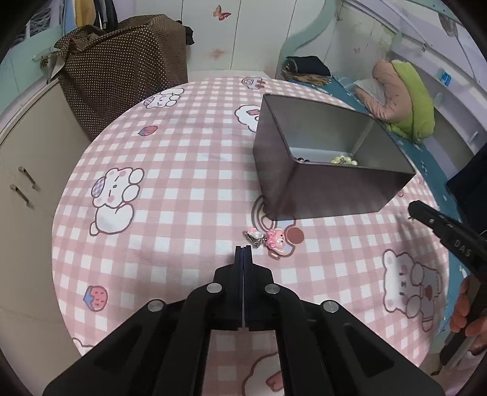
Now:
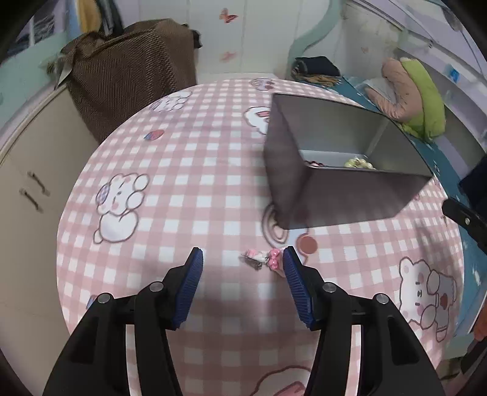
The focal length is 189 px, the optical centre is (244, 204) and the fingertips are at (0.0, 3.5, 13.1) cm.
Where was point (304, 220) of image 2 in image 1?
[292, 213]
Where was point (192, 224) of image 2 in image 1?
[186, 215]
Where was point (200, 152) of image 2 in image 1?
[193, 148]
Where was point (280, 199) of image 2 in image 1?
[269, 193]
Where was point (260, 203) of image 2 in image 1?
[250, 196]
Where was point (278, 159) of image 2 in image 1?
[268, 155]
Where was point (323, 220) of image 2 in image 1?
[310, 213]
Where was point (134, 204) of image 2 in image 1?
[130, 197]
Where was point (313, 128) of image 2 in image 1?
[302, 127]
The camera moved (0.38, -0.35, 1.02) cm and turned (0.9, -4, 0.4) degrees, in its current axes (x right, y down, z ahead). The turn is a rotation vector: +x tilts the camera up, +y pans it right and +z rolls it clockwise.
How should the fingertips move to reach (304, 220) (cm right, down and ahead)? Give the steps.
Same point in image 1: (292, 213)
Lens distortion: small
Corrected for the turn = (292, 213) rotated by (-0.9, 4, -0.4) degrees = (306, 216)
Disparity in y = 216 − 220 = -4 px, too small to triangulate
Estimated depth ≈ 13.7 cm
Right of the camera ≈ 4.5 cm
Down from the camera ≈ 1.3 cm
Offset = (right, down, depth) − fingertips = (4.5, 1.3, 13.7) − (0.0, 3.5, 13.1) = (4.5, -2.2, 0.6) cm
Would the fingertips close on that exact spot? no
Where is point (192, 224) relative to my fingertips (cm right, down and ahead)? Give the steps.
Same point in image 1: (186, 215)
Lens distortion: small
Corrected for the turn = (186, 215) rotated by (-0.9, 4, -0.4) degrees = (200, 218)
Disparity in x = 200 − 192 = 8 px, too small to triangulate
Estimated depth ≈ 14.6 cm
Right of the camera ≈ -4.2 cm
Down from the camera ≈ 1.6 cm
Offset = (right, down, depth) − fingertips = (-4.2, 1.6, 14.6) − (0.0, 3.5, 13.1) = (-4.2, -1.9, 1.5) cm
Would the fingertips close on that exact spot? no
